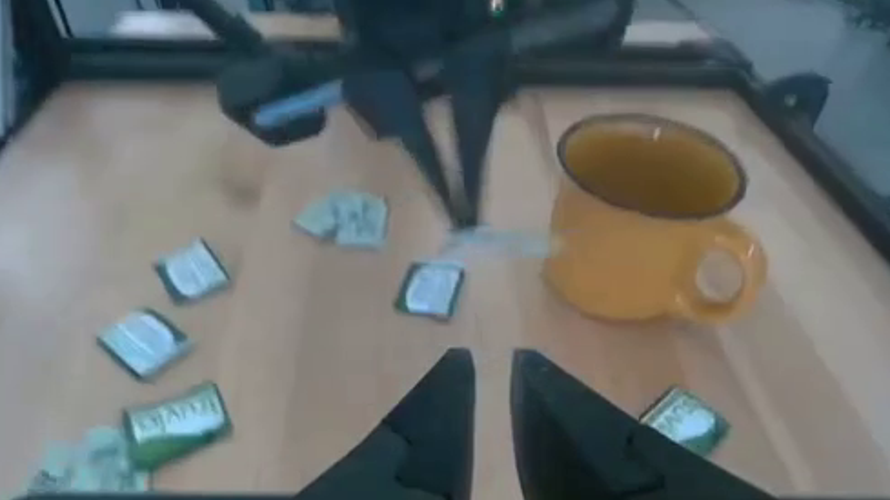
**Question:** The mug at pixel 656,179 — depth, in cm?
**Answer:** 39.4 centimeters

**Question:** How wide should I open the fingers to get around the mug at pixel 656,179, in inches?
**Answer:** 3.9 inches

